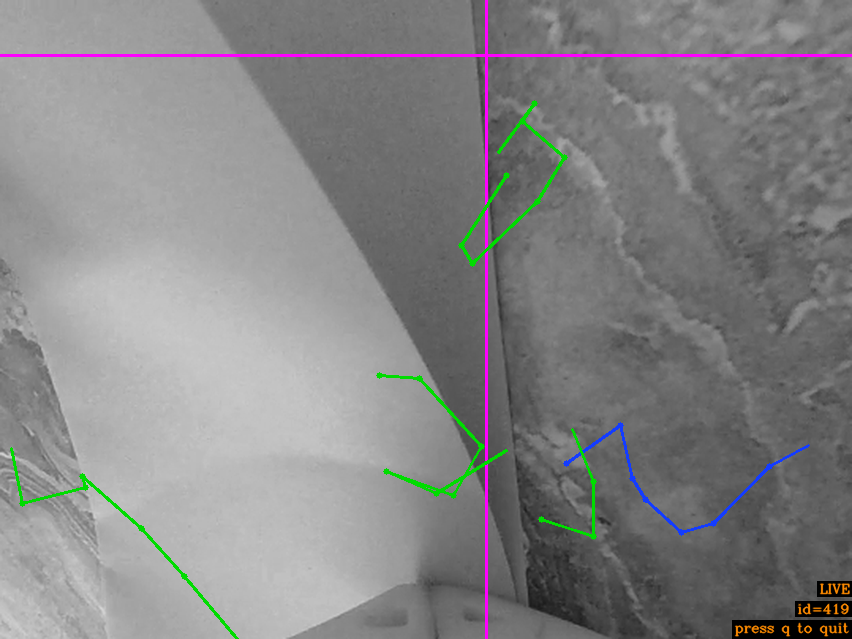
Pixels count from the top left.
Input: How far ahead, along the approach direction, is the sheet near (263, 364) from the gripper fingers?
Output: 1.1 centimeters
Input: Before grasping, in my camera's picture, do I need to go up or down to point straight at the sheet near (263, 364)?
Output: up
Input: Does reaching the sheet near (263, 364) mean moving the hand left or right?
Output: left
